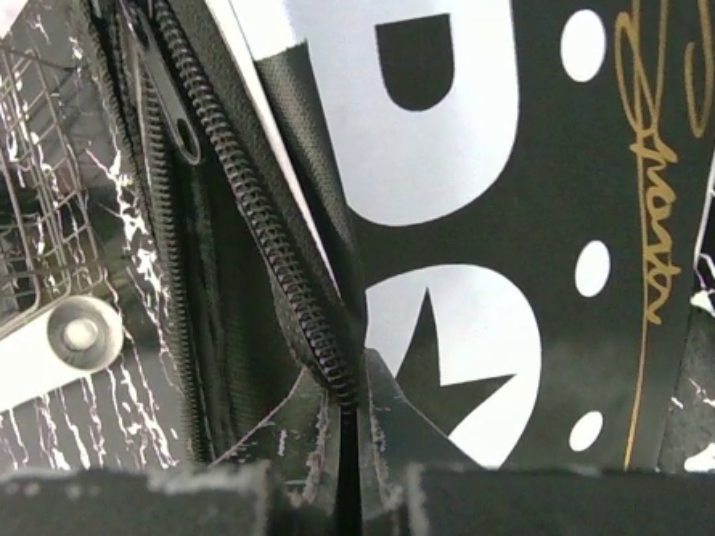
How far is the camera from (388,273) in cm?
14.4

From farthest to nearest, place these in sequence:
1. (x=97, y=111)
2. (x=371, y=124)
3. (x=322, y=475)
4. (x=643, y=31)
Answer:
1. (x=97, y=111)
2. (x=643, y=31)
3. (x=371, y=124)
4. (x=322, y=475)

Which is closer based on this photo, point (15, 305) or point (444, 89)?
point (444, 89)

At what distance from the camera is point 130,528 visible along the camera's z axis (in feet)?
0.106

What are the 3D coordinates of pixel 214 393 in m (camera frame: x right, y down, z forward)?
(-0.027, 0.023, 0.117)

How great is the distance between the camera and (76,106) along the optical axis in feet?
1.779

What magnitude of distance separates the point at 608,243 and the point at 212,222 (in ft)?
0.403

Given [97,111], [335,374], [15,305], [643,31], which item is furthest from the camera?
[15,305]

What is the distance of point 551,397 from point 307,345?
0.109 metres

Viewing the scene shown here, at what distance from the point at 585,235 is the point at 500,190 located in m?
0.037

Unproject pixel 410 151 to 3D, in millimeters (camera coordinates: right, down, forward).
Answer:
(12, -25, 138)

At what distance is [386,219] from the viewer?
5.47 inches

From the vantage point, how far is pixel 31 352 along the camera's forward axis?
52.2 cm

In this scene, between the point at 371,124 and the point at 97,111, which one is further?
the point at 97,111

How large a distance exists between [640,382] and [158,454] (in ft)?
1.428

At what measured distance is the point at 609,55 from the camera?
0.542ft

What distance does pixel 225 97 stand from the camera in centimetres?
9.8

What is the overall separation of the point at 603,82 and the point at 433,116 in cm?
5.8

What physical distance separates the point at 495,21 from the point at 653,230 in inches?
3.57

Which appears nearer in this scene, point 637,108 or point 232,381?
point 232,381

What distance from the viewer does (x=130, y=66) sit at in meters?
0.100

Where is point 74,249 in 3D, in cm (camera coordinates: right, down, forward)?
(-25.7, -1.7, 57.0)

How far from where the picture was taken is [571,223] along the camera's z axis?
0.173 meters
